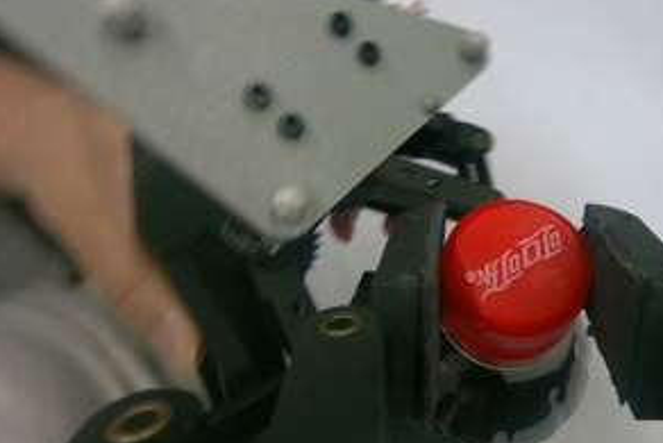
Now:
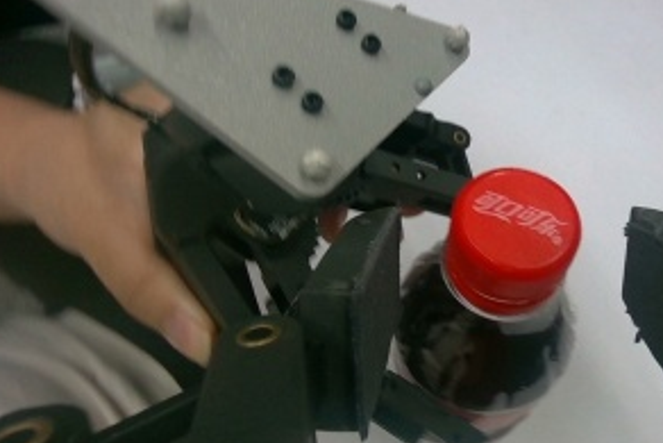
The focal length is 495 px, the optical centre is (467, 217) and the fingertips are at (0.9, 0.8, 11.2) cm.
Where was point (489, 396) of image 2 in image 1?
[489, 434]
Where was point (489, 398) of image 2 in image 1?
[489, 436]
